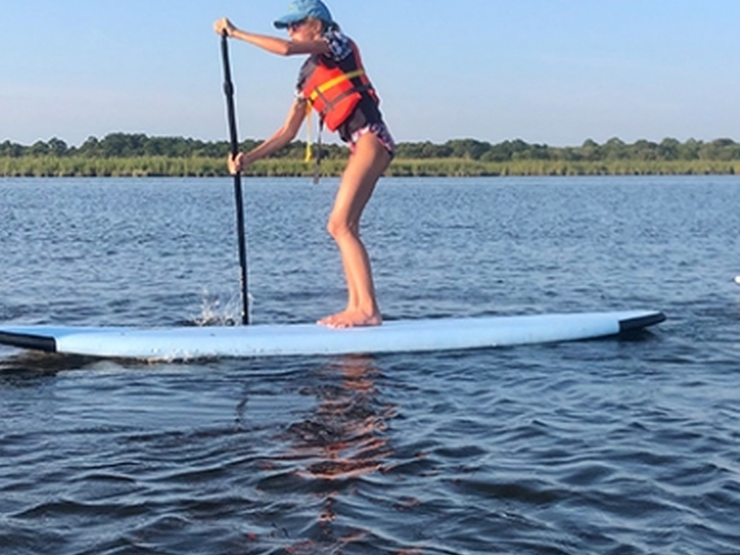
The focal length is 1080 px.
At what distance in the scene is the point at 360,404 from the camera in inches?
298

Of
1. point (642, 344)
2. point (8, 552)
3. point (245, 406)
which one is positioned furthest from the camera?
point (642, 344)

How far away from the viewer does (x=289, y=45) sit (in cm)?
827

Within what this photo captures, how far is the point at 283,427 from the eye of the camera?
6.92 m

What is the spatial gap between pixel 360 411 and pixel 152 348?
261cm

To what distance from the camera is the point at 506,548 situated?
464 centimetres

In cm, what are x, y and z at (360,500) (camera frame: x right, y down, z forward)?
(-4, 107, 538)

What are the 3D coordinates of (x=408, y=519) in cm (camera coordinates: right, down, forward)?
(18, 110, 506)

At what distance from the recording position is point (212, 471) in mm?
5955

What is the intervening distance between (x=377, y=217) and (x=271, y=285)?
63.0ft

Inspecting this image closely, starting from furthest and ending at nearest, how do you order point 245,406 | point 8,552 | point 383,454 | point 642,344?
point 642,344, point 245,406, point 383,454, point 8,552

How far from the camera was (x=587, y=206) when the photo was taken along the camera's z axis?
42.1 m

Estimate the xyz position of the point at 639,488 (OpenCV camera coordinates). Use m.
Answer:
(1.35, 1.06, 5.41)

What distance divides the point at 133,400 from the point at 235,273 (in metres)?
9.77

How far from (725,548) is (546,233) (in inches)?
870

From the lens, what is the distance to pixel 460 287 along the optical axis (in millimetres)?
15073

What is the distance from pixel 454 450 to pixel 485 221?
2511 cm

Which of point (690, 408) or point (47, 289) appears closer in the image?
point (690, 408)

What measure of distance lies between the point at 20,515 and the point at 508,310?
797 centimetres

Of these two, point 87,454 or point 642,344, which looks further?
point 642,344

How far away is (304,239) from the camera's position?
81.7 ft

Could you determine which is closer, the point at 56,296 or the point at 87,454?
the point at 87,454

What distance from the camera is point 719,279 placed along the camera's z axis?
1553cm
